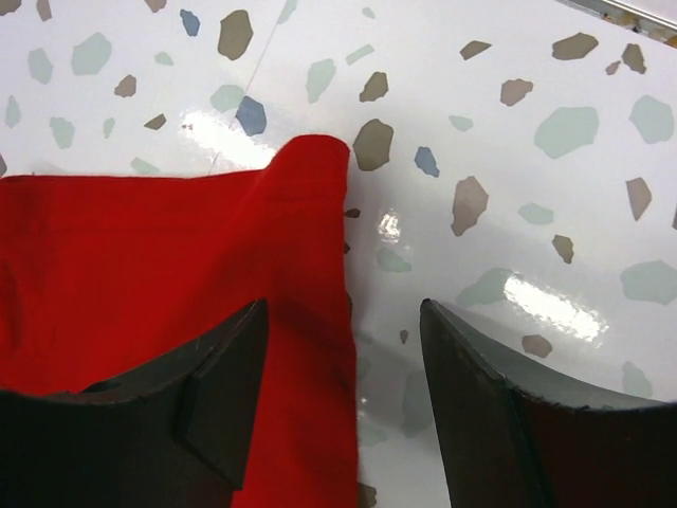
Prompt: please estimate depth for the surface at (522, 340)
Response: 14.7 centimeters

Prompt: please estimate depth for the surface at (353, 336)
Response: 16.0 centimeters

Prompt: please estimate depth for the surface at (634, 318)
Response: 13.9 centimeters

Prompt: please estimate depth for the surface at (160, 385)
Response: 7.4 centimeters

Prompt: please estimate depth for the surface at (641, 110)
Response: 13.6 centimeters

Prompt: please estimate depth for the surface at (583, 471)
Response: 5.4 centimeters

